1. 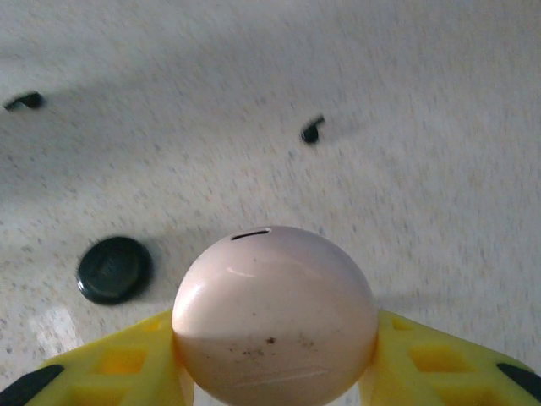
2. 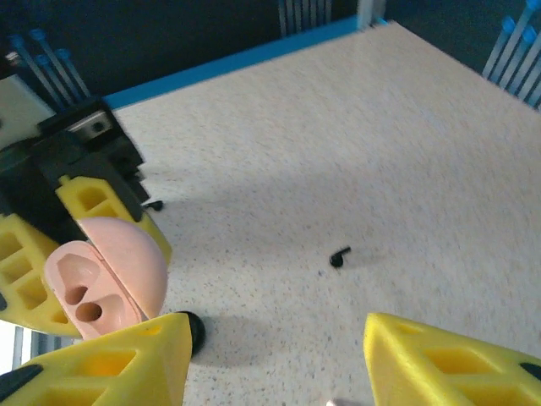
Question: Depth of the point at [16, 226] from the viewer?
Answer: 135mm

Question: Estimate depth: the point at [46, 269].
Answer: 125mm

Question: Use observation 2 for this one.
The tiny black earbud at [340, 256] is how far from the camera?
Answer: 376mm

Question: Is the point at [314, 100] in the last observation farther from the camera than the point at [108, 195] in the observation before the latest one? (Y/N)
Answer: Y

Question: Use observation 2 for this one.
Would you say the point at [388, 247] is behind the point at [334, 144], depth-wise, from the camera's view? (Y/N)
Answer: N

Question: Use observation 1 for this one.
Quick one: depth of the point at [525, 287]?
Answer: 240mm

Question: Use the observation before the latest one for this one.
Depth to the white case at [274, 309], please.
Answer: 69mm

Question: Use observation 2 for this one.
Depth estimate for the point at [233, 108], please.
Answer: 581mm

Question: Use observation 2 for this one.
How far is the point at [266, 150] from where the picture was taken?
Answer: 507mm

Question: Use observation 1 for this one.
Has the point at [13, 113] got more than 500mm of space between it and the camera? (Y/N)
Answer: N

